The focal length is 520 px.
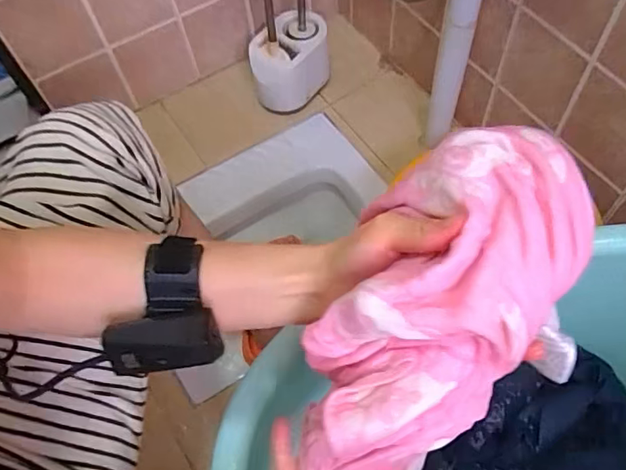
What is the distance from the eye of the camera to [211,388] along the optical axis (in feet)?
2.737

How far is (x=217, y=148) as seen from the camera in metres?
1.263

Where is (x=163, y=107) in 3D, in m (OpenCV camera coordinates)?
(-0.334, -0.278, 1.256)

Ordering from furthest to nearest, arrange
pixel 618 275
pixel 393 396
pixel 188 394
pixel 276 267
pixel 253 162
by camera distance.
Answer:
pixel 253 162, pixel 188 394, pixel 618 275, pixel 276 267, pixel 393 396

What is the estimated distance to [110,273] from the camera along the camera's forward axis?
1.155 feet

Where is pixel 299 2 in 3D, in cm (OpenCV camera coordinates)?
(-2.1, -45.2, 111.4)

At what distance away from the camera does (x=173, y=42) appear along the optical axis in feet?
3.791

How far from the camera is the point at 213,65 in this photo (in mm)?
1218

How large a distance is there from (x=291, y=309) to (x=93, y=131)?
1.036ft

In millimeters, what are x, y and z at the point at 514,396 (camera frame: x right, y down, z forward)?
(230, 183, 556)

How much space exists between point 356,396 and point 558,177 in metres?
0.161

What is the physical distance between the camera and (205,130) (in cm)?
126.0

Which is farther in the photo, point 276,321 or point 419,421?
point 276,321

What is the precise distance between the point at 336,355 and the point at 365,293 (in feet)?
0.185

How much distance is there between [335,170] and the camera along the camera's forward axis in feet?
3.554

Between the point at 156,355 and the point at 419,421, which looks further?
the point at 156,355

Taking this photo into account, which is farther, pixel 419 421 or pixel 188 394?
pixel 188 394

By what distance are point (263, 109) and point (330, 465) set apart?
99.1cm

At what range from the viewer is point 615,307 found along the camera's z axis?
1.729ft

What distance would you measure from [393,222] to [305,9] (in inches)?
36.88

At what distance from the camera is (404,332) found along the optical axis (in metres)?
0.268

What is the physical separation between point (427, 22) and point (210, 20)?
45.4cm

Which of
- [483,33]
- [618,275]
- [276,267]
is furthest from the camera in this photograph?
[483,33]
